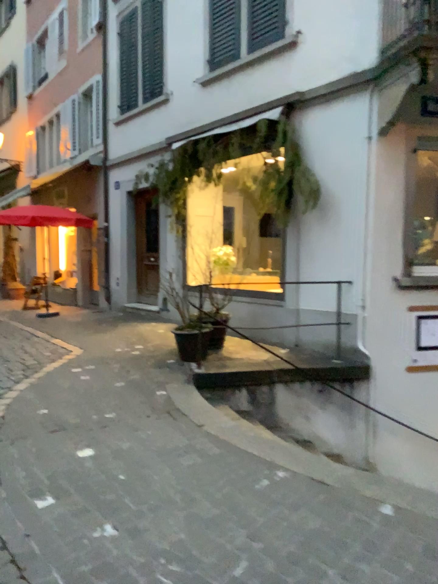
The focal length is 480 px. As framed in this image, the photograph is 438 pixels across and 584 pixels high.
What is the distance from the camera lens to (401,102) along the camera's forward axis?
4477mm

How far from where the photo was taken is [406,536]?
2.20 m

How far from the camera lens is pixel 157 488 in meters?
2.68

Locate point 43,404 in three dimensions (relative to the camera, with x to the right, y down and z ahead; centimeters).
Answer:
(-155, 105, 422)

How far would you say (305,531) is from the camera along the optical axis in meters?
2.24

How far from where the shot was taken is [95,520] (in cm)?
238

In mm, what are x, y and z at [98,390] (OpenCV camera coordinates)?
(-1161, 1012, 4621)

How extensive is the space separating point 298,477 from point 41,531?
1423mm

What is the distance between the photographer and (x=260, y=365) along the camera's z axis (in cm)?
490

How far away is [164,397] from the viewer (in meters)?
4.44

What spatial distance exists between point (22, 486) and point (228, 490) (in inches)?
47.0

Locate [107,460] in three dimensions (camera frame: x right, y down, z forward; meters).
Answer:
(-0.71, 1.12, 3.05)

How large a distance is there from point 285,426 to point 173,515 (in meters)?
2.00

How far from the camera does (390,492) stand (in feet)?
8.59

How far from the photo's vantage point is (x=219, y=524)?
2312mm
